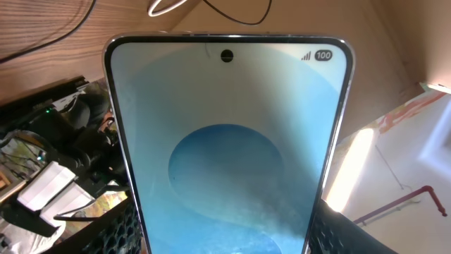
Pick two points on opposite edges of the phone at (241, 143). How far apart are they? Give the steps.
True size ≈ 7.0 cm
Opposite edges: (120, 143), (334, 143)
Size in pixels = 334 - 120 = 214 px
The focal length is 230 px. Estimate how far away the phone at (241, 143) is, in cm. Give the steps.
Depth = focal length × true size / size in pixels = 230 × 7.0 / 214 = 7.5 cm
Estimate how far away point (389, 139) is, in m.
2.306
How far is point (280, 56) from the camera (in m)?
0.064
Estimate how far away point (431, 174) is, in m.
2.161
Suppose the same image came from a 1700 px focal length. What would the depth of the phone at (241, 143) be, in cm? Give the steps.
Depth = focal length × true size / size in pixels = 1700 × 7.0 / 214 = 55.6 cm
